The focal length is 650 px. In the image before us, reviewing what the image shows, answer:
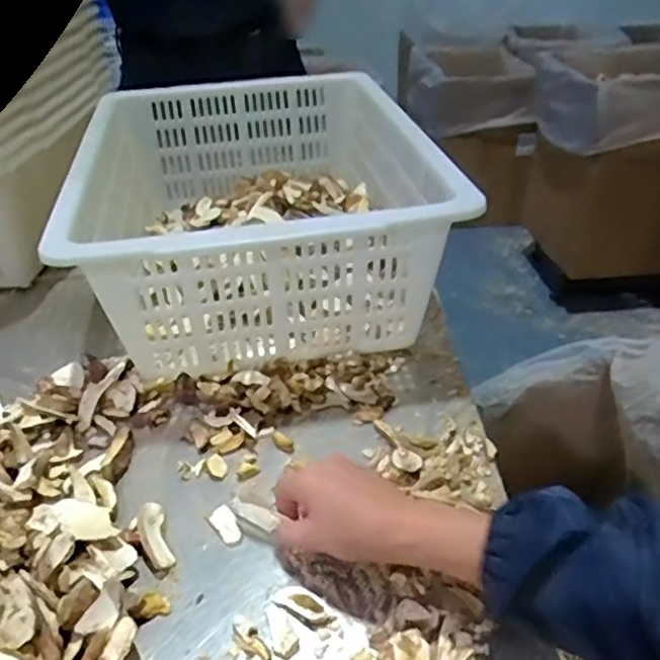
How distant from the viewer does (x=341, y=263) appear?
63.7cm

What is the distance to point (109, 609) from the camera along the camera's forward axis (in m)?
0.45

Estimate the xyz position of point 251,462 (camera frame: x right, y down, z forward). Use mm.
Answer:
(-72, 122, 597)

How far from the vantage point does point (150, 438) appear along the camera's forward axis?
638mm

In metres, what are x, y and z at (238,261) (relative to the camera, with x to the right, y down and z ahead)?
(-0.086, -0.064, 0.608)

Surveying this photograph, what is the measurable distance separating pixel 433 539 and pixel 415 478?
0.453 ft

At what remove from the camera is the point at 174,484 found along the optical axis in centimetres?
58.1

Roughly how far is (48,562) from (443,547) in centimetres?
28.0

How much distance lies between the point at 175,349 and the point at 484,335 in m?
1.58

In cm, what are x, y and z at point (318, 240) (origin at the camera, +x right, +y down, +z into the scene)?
(-1.1, -8.3, 59.8)

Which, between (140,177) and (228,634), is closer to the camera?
(228,634)

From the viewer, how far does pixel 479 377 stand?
199.0 centimetres

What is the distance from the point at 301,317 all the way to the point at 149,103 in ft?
1.80

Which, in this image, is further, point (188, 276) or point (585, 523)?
point (188, 276)

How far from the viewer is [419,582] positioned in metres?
0.48

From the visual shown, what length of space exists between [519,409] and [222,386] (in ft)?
1.31

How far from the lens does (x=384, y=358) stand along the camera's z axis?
71.8 cm

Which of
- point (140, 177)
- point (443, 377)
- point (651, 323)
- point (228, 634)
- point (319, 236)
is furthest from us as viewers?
point (651, 323)

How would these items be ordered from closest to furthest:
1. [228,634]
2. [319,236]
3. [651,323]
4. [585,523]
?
[585,523]
[228,634]
[319,236]
[651,323]

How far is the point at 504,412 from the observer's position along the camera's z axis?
81.9 centimetres

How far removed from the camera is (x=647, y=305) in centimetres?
239.7

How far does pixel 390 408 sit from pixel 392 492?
0.19 m

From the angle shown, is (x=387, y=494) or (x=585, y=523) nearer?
(x=585, y=523)
